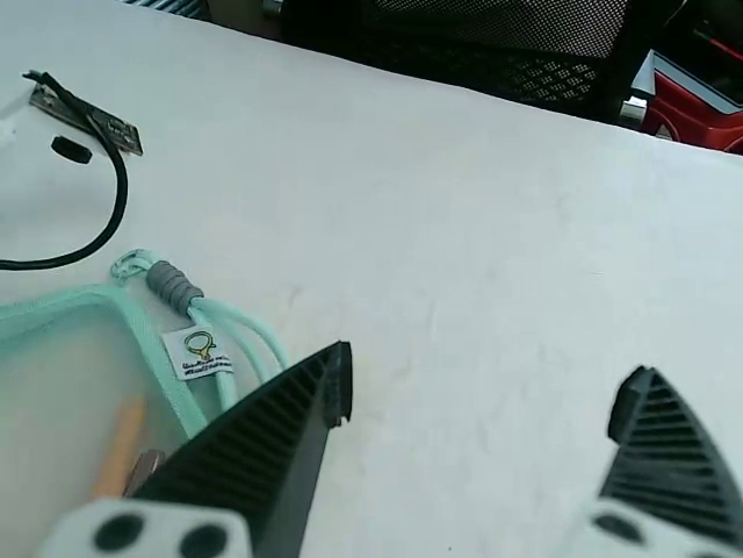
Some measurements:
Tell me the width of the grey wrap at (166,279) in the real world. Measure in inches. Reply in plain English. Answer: The real-world width of the grey wrap at (166,279) is close to 0.7 inches.
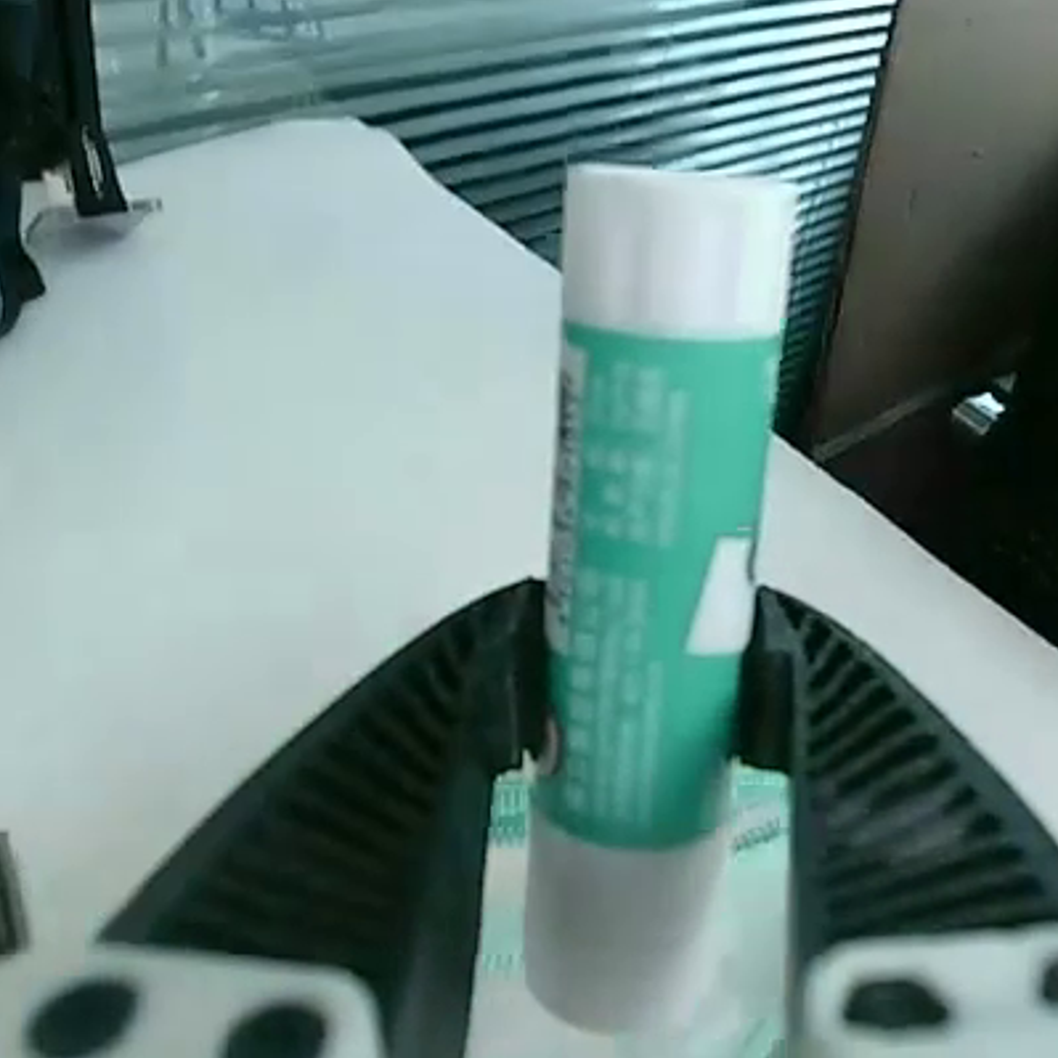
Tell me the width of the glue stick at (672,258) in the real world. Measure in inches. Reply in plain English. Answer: The real-world width of the glue stick at (672,258) is close to 0.9 inches.
